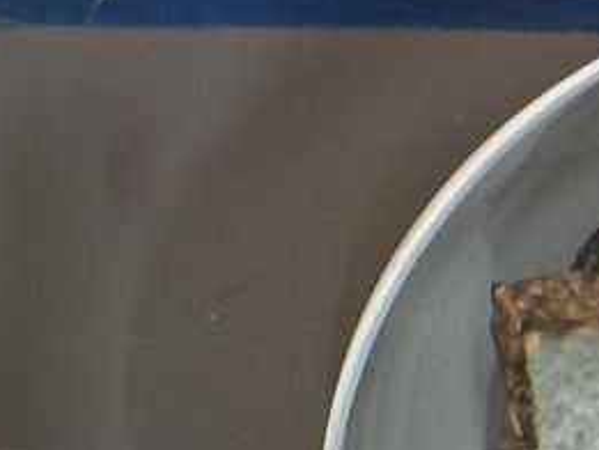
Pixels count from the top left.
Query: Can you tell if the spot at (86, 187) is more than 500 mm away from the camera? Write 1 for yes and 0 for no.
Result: 0
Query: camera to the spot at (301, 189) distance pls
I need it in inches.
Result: 9.0
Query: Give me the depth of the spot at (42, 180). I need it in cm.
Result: 21.2
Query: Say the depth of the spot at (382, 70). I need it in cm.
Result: 22.5
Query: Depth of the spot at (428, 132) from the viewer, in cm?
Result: 23.2
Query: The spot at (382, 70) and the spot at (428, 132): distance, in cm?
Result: 1.8
